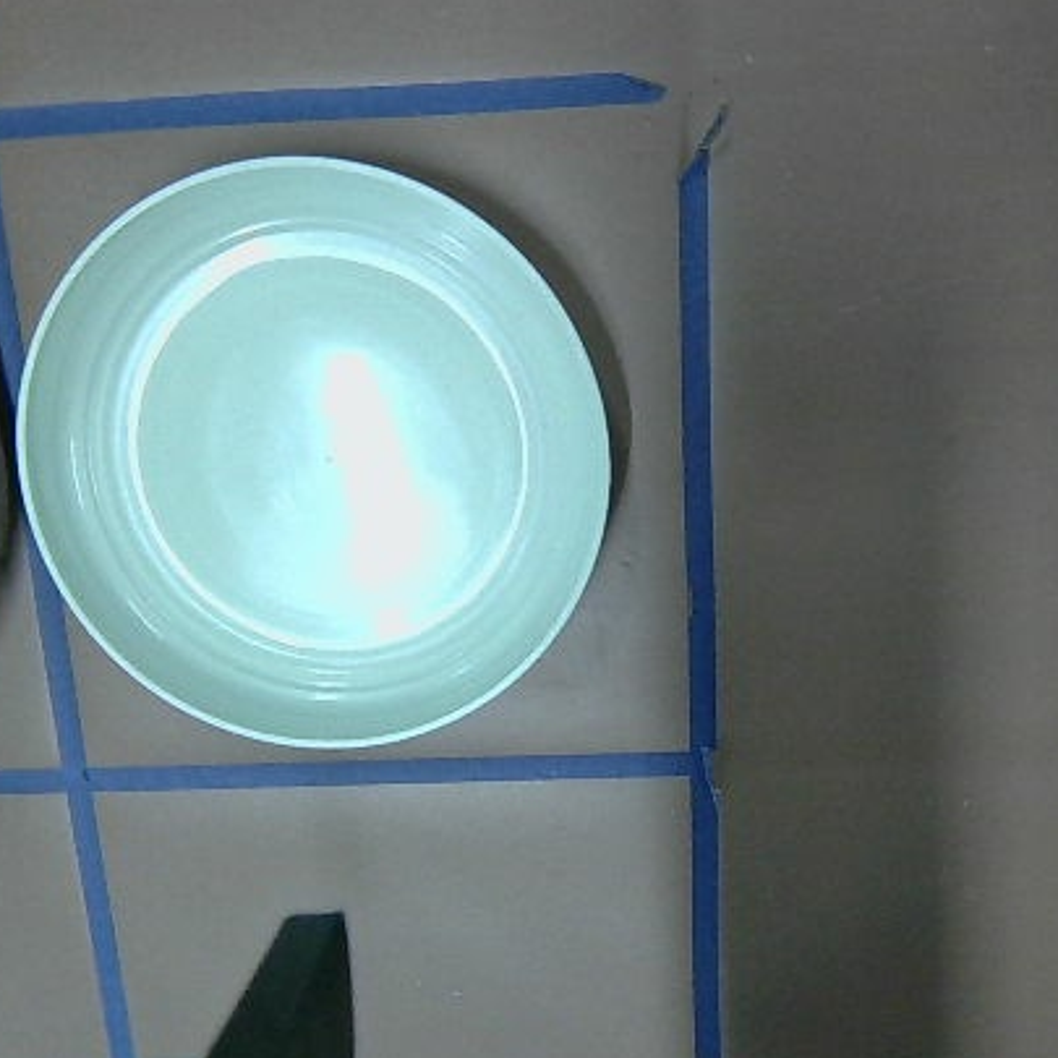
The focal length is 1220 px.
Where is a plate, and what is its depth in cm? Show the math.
Location: (317, 458)
Opposite edges: (19, 451), (607, 451)
Span in pixels = 607 - 19 = 588 px
True span ≈ 19.4 cm
Distance from the camera = focal length × true span / span in pixels = 1220 × 19.4 / 588 = 40.3 cm
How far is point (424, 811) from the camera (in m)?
0.462
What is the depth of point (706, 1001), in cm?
47.9
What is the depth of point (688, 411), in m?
0.420
